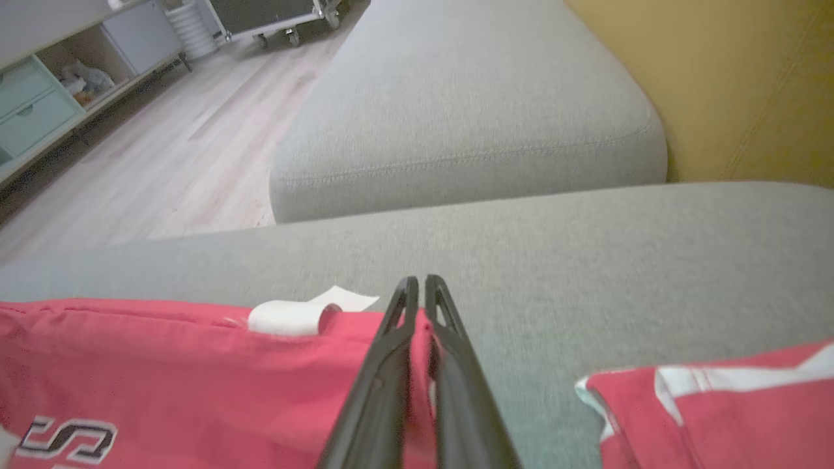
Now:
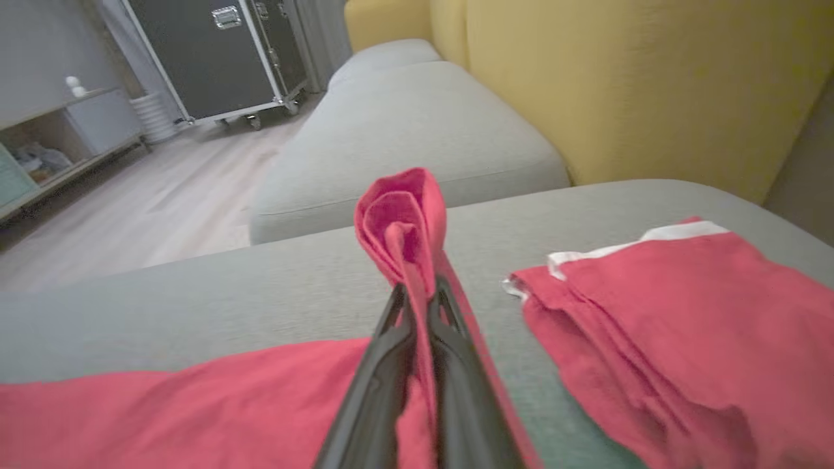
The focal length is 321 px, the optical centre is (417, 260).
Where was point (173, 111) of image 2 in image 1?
[211, 23]
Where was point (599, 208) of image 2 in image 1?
[726, 241]
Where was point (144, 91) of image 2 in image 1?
[181, 1]
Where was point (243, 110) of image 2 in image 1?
[281, 23]
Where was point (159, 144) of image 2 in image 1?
[199, 61]
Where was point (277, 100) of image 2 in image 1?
[317, 11]
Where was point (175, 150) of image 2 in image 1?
[215, 68]
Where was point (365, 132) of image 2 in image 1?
[407, 71]
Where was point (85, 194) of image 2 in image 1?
[131, 116]
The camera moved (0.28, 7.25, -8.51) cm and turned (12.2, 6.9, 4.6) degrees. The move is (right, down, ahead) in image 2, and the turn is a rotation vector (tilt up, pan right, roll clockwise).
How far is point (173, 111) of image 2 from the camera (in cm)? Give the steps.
In image 1: (211, 23)
Lens distortion: small
With the camera's turn undone = (211, 23) rotated by (-12.2, -6.9, -4.6) degrees = (166, 118)
Shift in x = 166 - 173 = -7 px, too small to triangulate
Estimated depth ~ 294.8 cm
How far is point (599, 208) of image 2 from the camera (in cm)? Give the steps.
In image 1: (726, 241)
Lens distortion: too large to triangulate
Estimated depth ~ 32.5 cm
